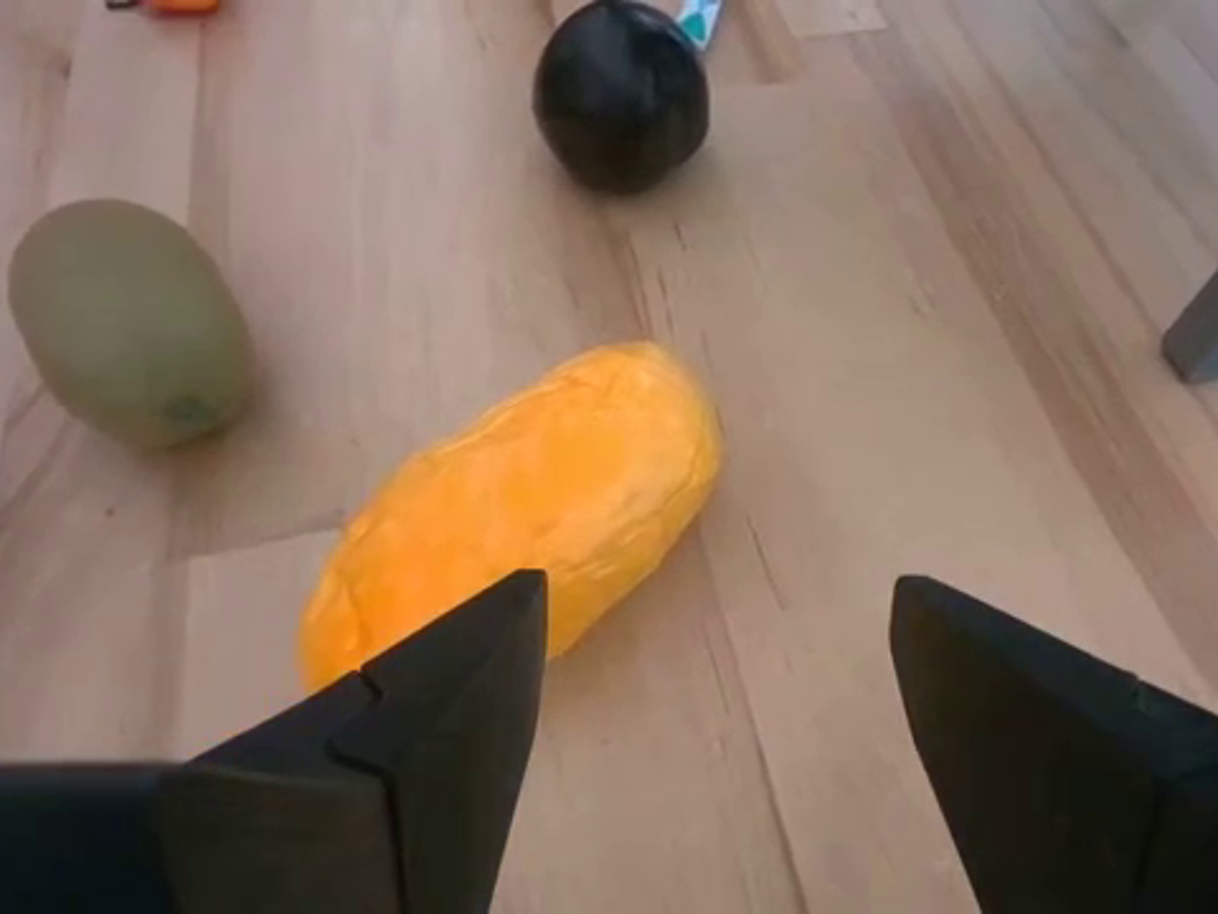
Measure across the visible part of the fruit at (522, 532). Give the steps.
Physical span ≈ 10.6 cm
Edge pixels: (300, 671), (714, 414)
Span in pixels = √((714 − 300)² + (671 − 414)²) = 487 px
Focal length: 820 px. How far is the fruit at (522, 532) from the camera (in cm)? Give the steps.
Distance = focal length × physical span / span in pixels = 820 × 10.6 / 487 = 17.8 cm
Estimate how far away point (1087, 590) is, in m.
0.215
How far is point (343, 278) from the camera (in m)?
0.262
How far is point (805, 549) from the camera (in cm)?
21.9
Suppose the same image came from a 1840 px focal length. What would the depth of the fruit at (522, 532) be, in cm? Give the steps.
Distance = focal length × physical span / span in pixels = 1840 × 10.6 / 487 = 40.0 cm
